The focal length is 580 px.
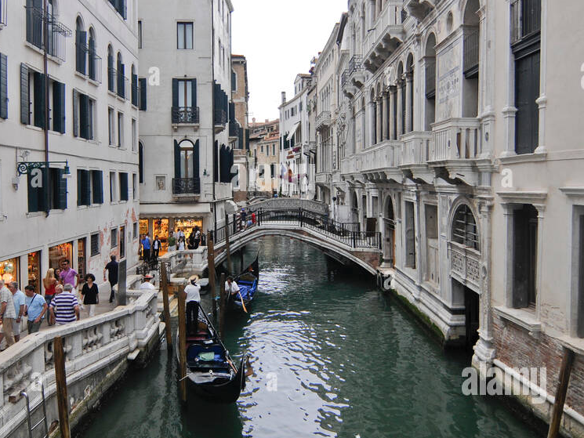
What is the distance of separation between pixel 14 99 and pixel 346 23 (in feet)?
74.0

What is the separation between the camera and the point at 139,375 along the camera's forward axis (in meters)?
11.8

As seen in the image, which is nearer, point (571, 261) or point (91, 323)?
point (571, 261)

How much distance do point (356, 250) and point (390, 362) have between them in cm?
874

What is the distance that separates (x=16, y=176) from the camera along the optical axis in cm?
1055

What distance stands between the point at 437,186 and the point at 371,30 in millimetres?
8927

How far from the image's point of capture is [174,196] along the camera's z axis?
23.4m

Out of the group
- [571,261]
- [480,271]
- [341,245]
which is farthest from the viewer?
[341,245]

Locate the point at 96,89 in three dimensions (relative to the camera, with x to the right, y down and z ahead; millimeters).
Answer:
(-5436, -3583, 15729)

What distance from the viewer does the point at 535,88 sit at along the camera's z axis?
9105 millimetres

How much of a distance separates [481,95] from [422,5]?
4591mm

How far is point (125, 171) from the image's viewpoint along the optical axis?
63.0ft

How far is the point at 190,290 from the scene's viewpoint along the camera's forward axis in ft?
41.8

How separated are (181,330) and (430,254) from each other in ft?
25.1

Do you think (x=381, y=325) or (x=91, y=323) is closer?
(x=91, y=323)

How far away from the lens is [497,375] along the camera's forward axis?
10.1m

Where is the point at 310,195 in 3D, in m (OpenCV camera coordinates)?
(1.58, -2.11, 51.63)

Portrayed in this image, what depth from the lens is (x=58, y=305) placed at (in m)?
9.64

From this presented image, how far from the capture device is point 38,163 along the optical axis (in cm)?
1147

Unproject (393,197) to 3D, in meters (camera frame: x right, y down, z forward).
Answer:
(3.30, -0.69, 18.82)

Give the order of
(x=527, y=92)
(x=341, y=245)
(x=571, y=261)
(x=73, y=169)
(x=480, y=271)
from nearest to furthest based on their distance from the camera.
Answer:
(x=571, y=261) < (x=527, y=92) < (x=480, y=271) < (x=73, y=169) < (x=341, y=245)

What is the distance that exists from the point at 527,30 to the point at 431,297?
7.43m

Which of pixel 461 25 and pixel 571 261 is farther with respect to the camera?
pixel 461 25
